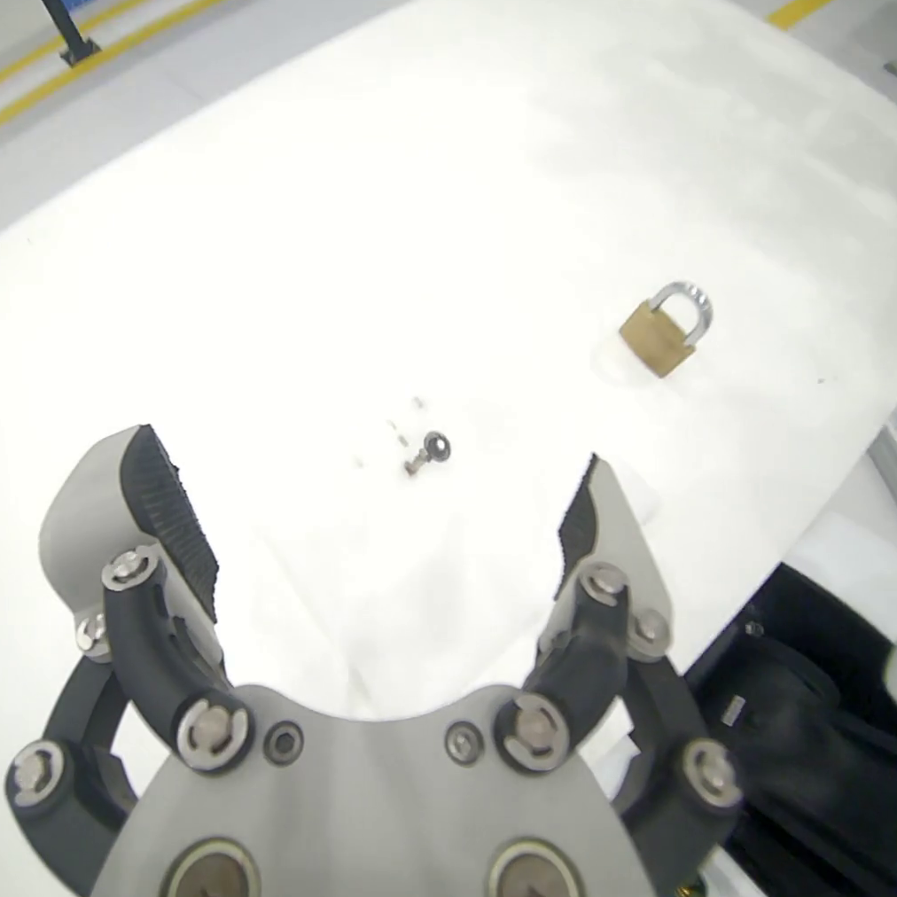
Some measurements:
| the brass lock width estimate | 0.05 metres |
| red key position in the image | Not found |
